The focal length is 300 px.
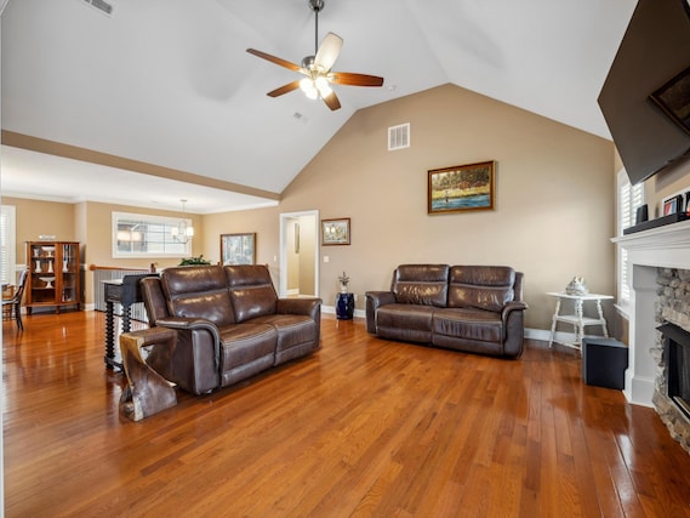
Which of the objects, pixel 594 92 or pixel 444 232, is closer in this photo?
pixel 594 92

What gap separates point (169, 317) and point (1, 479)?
164 cm

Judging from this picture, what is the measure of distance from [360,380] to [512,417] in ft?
4.15

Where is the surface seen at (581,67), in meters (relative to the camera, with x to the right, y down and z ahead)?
(2.01, -1.63, 2.46)

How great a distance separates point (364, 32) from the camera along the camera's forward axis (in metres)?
3.72

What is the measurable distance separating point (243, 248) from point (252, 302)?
457 cm

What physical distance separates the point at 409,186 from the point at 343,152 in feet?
5.26

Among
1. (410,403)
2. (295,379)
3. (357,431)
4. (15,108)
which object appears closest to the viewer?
(357,431)

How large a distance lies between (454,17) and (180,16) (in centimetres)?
287

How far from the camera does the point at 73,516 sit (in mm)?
1413

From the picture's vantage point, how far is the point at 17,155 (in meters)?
4.05

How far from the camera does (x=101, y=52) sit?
3323 millimetres

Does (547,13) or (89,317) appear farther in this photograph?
(89,317)

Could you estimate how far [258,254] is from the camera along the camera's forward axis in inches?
295

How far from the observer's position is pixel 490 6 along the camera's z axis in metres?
2.50

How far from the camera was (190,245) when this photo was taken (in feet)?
28.6

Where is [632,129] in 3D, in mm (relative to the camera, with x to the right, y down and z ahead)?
(1982, -892, 1974)

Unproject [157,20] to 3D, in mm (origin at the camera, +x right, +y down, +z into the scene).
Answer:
(-1933, -2478, 3265)

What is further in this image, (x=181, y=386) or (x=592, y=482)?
(x=181, y=386)

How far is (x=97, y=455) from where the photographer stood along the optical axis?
1838 mm

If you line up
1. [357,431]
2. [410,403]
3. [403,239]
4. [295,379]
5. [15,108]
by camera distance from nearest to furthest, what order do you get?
[357,431], [410,403], [295,379], [15,108], [403,239]

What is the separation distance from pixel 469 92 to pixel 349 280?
3722 mm

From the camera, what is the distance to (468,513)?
133 centimetres
